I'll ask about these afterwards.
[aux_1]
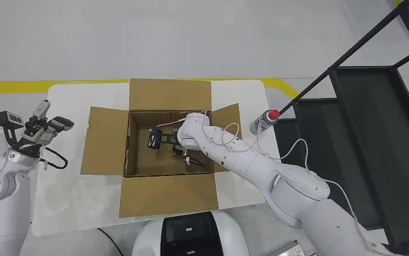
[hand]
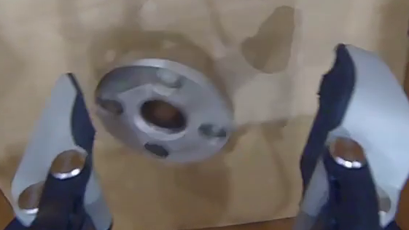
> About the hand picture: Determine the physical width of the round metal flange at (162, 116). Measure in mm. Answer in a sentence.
In reality, the round metal flange at (162, 116) is 61 millimeters wide.
